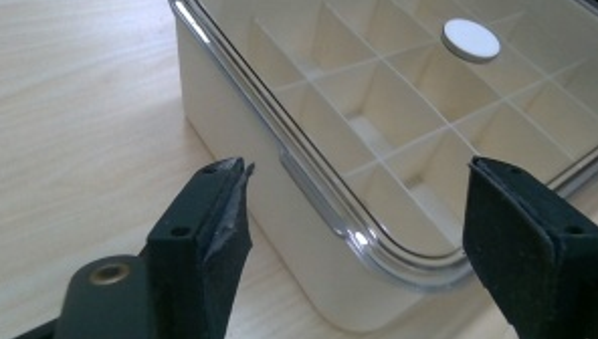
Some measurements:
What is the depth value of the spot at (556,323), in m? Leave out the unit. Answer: 0.071
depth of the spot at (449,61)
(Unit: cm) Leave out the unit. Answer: 30.1
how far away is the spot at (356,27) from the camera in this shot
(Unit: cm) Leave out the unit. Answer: 33.8
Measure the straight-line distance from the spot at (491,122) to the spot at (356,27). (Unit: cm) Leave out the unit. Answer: 12.6
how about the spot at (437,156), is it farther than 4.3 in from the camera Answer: yep
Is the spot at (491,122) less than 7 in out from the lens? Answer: nope
